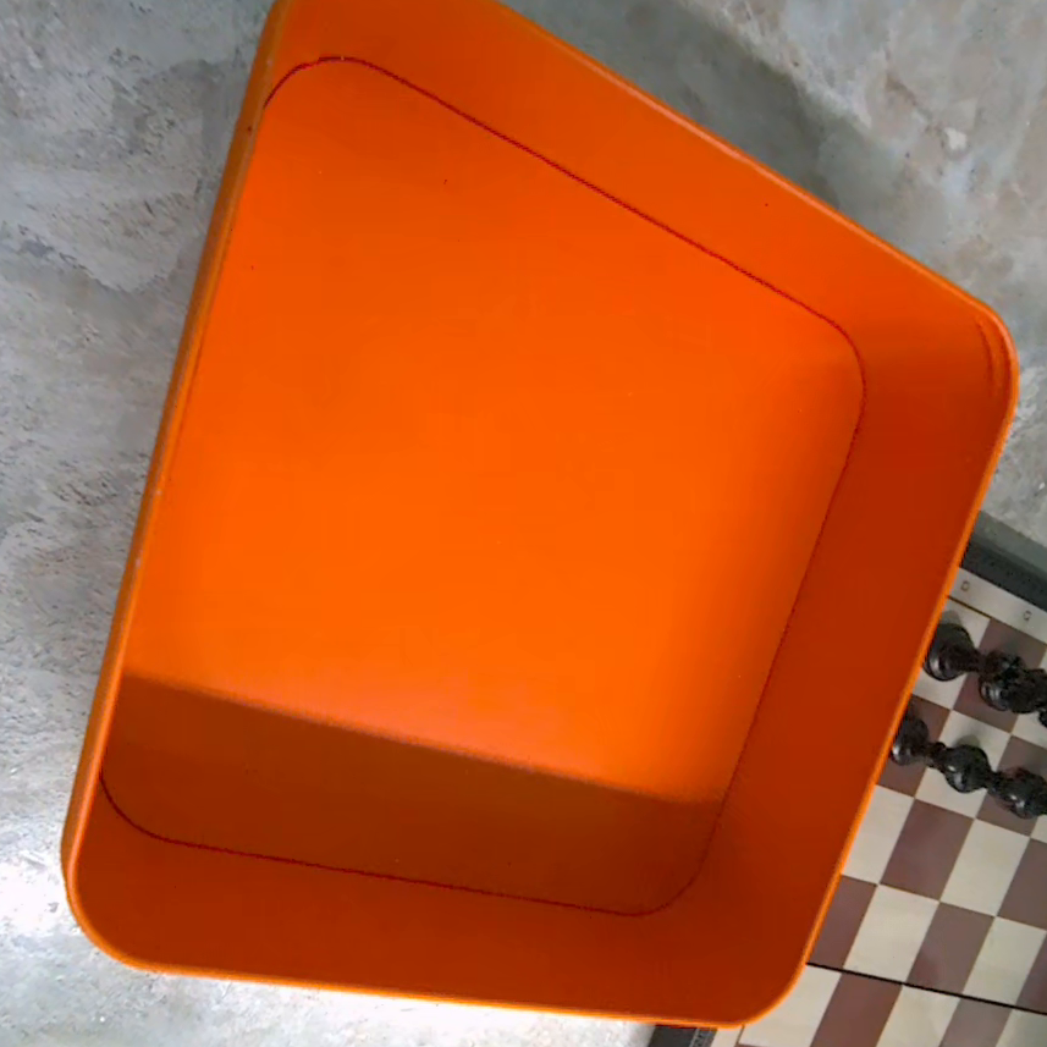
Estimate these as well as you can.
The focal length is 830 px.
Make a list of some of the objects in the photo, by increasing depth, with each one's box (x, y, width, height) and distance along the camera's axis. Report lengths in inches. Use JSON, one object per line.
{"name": "black chess piece", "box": [924, 619, 58, 63], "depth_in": 10.3}
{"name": "black chess piece", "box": [932, 743, 64, 51], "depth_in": 10.9}

